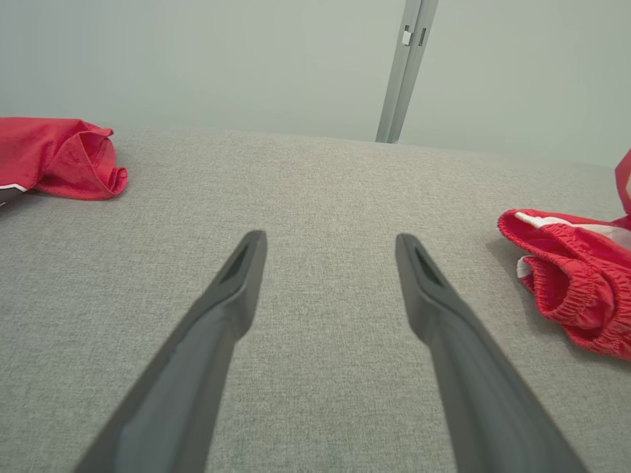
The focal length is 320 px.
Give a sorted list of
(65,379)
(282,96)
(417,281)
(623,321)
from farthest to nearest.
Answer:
(282,96) → (623,321) → (65,379) → (417,281)

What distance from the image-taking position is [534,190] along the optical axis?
387 millimetres

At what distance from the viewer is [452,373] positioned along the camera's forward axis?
6.7 centimetres

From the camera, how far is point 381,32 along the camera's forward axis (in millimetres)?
622

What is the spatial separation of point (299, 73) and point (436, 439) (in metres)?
0.671

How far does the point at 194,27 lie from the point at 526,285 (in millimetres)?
686

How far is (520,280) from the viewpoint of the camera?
0.254 metres

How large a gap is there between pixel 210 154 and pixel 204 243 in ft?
0.500

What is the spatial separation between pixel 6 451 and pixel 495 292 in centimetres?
30.8

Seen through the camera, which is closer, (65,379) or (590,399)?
(65,379)

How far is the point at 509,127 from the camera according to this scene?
0.776 meters

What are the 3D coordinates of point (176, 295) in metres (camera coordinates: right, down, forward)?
(-0.091, 0.039, 0.211)

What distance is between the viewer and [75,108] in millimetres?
668

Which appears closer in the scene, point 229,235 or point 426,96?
point 229,235

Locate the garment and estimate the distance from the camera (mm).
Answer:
[607, 309], 196 mm

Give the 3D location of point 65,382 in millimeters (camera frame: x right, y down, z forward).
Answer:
(-133, 78, 168)

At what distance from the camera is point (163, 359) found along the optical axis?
0.208 feet

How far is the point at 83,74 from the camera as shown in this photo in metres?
0.628
